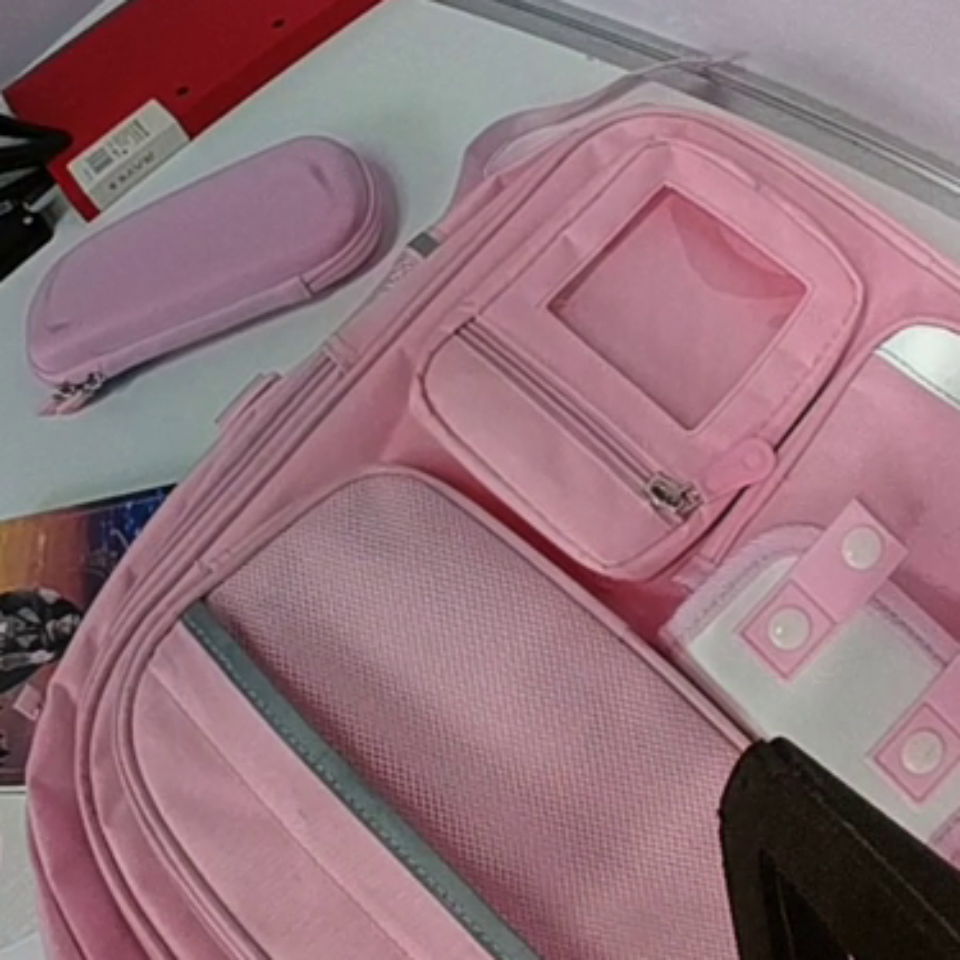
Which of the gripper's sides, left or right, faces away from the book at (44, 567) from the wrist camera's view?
right
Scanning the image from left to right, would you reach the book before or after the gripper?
before
